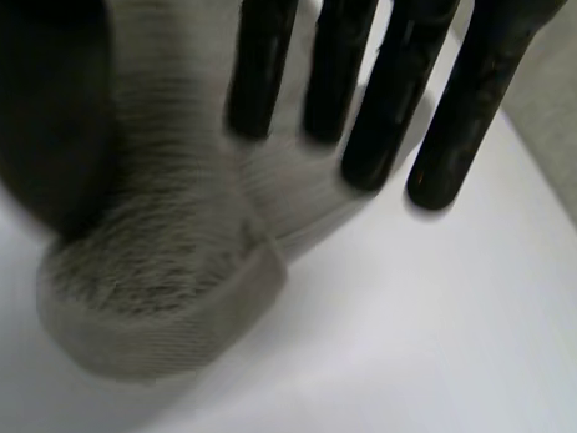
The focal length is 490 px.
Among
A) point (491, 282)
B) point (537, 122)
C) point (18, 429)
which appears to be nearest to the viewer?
point (18, 429)

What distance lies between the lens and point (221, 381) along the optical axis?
0.185 metres

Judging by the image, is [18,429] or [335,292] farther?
[335,292]

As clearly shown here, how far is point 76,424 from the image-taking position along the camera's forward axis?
0.146 metres

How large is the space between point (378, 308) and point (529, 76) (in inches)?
20.59

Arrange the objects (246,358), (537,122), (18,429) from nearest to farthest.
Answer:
(18,429) → (246,358) → (537,122)

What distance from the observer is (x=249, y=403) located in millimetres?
188

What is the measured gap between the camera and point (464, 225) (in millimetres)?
405

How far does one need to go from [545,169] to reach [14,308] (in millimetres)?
652

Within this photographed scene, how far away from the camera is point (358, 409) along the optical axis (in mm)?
223

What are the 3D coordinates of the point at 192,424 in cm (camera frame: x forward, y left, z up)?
(16.9, 3.4, -7.3)

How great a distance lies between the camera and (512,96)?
66.6cm

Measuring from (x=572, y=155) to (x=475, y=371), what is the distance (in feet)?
1.430

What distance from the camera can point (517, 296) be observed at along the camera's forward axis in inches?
15.62

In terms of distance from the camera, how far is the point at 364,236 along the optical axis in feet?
0.972

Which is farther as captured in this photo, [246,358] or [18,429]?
[246,358]

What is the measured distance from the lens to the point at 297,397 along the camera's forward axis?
8.06 inches

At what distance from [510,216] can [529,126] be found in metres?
0.226

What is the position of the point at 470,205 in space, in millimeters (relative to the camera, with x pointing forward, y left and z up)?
(436, -159, 10)

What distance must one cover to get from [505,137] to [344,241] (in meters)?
0.430

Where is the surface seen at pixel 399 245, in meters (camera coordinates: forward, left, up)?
(0.318, -0.071, -0.018)

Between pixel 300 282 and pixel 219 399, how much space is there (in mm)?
76
